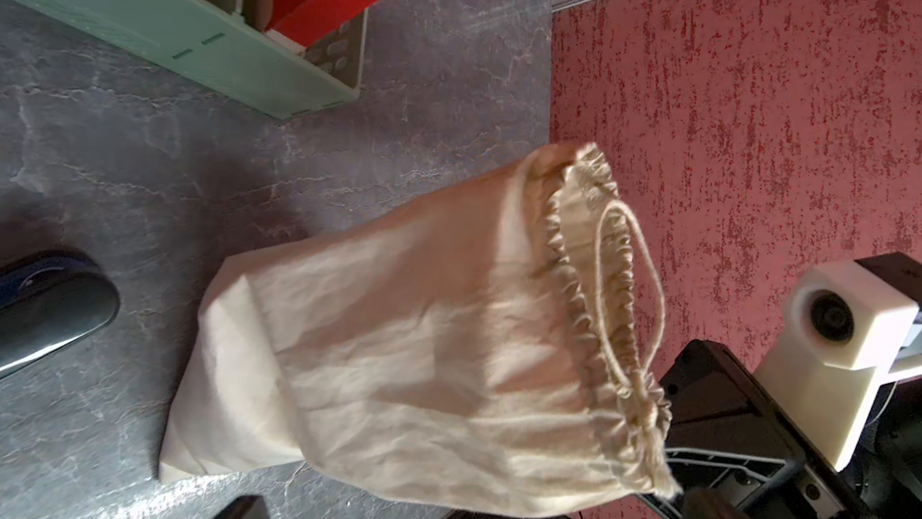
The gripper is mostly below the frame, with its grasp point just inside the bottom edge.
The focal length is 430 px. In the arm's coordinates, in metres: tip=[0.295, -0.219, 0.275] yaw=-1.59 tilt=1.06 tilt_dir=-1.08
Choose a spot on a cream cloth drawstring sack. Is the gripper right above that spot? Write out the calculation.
Cream cloth drawstring sack: at (418, 352)
Going straight down, the gripper lands at: (69, 360)
Error right in the picture ≈ 0.043 m
Error up in the picture ≈ 0.020 m
Picture right, in the arm's axes = (cos(yaw), sin(yaw)) = (cos(-1.59), sin(-1.59)) = (-0.019, -1.000)
Picture up, in the arm's axes = (-sin(yaw), cos(yaw)) = (1.000, -0.019)
Move = error right * picture right + error up * picture up = 0.043 * (-0.019, -1.000) + 0.020 * (1.000, -0.019) = (0.019, -0.043) m
Goal = tip + move = (0.295, -0.219) + (0.019, -0.043) = (0.314, -0.262) m
Length of the move = sqrt(0.019^2 + (-0.043)^2) = 0.047 m
Lined up (within 0.02 m)? 0.047 >= 0.02, so no
